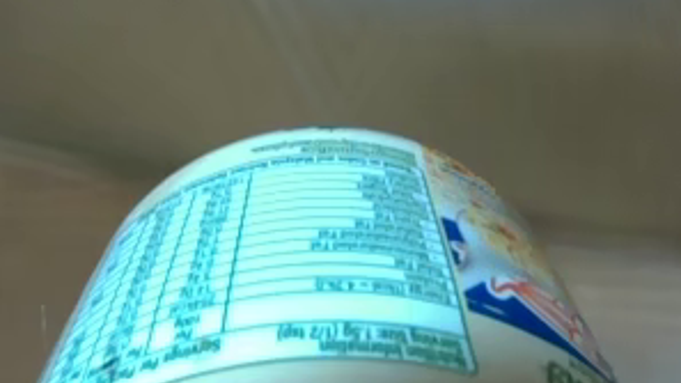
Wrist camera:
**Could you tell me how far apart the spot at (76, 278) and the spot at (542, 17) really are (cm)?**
28.2

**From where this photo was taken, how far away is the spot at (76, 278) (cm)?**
39.2

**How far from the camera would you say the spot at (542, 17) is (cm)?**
21.4

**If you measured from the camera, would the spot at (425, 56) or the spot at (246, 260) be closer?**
spot at (246, 260)

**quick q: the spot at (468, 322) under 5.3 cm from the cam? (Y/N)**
N

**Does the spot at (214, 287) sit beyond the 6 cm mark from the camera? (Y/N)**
Y

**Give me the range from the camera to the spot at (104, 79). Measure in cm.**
34.3

